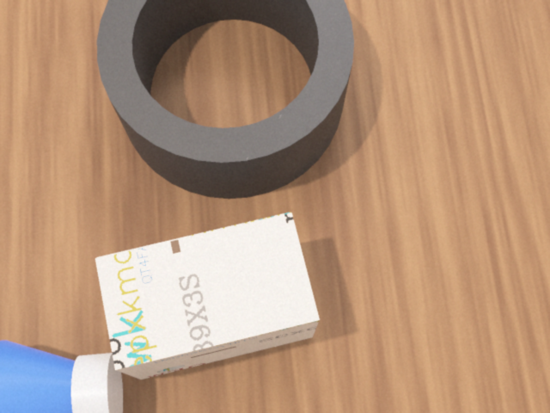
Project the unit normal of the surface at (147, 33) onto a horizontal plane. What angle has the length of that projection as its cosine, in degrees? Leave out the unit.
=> 0
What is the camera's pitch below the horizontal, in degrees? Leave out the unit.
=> 73
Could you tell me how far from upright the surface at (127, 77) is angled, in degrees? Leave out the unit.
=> 90
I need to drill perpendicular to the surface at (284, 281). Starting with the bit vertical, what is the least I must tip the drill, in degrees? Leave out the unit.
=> 0
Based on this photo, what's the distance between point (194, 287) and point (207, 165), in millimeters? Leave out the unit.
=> 51
